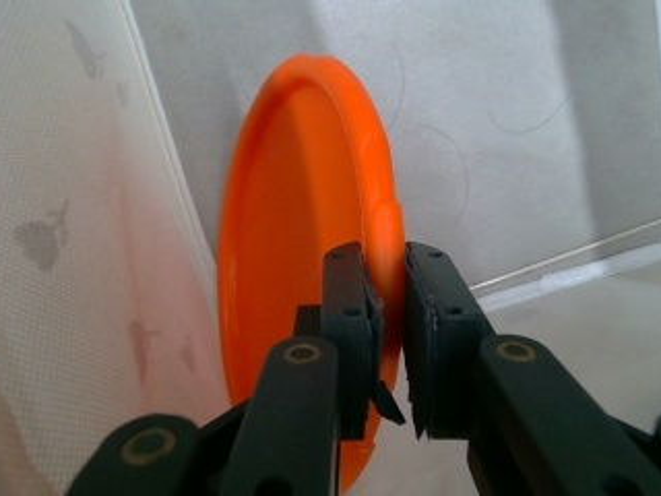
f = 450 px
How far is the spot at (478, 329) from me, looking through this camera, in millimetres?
Approx. 77 millimetres.

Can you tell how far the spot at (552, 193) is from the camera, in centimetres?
Approx. 25.3 centimetres.

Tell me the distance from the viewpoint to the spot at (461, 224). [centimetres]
Approx. 25.5 centimetres.

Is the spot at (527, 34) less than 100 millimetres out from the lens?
No.

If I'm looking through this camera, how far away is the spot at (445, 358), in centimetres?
Approx. 7.7 centimetres.

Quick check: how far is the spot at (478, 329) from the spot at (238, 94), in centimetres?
Approx. 19.6 centimetres.

